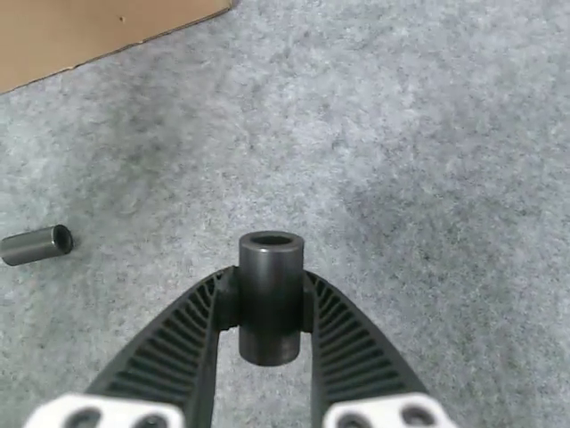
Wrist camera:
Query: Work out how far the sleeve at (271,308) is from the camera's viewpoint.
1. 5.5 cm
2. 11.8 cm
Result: 2
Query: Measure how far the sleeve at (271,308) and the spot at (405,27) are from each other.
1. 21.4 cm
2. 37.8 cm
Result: 1
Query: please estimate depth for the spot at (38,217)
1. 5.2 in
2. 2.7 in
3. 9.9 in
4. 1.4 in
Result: 3
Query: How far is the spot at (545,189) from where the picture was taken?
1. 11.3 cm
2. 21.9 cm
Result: 2
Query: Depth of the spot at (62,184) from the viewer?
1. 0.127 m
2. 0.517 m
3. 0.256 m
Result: 3
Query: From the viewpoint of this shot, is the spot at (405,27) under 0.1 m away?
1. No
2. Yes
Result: 1
